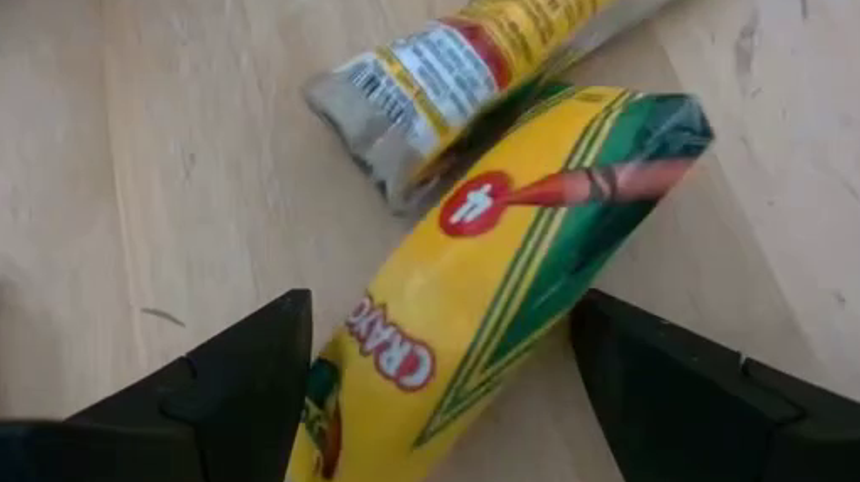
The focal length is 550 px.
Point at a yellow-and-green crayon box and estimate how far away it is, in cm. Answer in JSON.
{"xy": [493, 267], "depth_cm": 8.6}
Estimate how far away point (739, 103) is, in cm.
11.4
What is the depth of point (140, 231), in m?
0.144
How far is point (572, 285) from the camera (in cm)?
8.8
